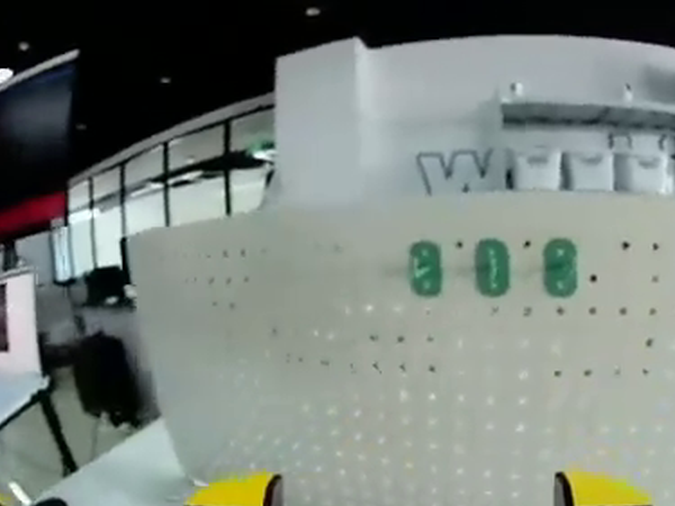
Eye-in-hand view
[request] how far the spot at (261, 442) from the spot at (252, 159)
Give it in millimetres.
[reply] 3853
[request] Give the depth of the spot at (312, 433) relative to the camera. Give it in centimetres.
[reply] 36.1
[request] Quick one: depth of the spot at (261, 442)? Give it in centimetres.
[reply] 39.6
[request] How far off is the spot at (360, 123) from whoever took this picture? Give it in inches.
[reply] 106.6
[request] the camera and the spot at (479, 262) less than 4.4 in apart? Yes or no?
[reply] no
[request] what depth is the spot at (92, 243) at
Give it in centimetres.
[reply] 489.8
